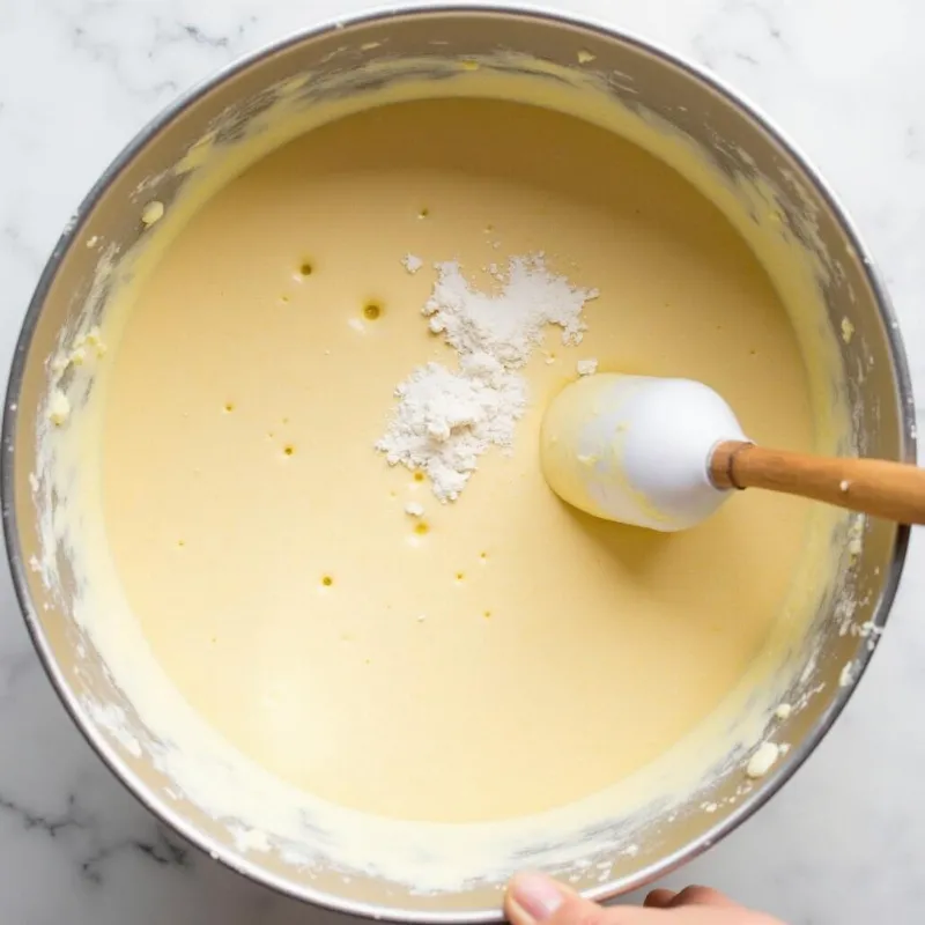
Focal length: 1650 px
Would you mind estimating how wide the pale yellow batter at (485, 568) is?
20.2 centimeters
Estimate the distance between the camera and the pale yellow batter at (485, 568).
46.6 centimeters
